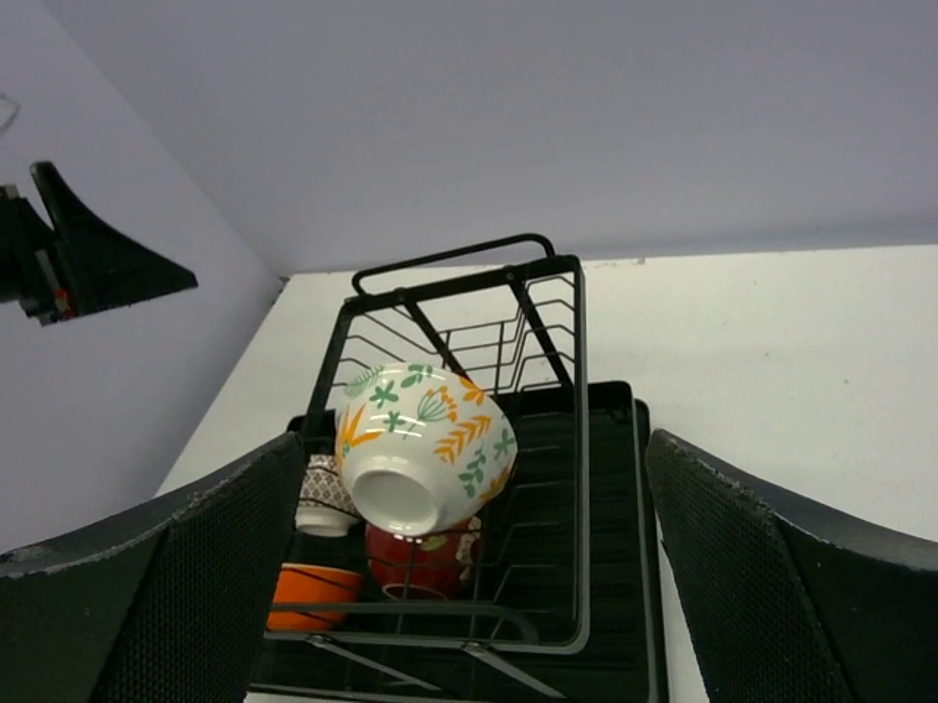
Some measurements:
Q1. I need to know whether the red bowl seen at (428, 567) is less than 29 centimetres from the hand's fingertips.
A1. no

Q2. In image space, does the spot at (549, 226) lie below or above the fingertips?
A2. above

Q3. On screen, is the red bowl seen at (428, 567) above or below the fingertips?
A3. below

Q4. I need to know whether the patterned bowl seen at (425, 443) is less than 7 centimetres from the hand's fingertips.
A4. no

